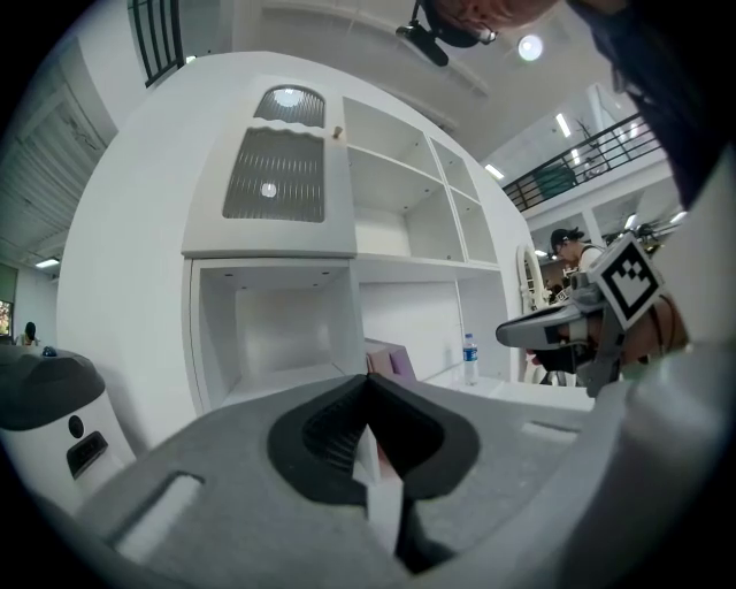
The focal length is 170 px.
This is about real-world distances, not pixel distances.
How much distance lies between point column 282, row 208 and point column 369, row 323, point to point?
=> 18.5 inches
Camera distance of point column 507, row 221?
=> 55.1 inches
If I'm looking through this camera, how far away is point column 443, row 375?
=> 27.7 inches
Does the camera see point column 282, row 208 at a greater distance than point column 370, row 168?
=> nope
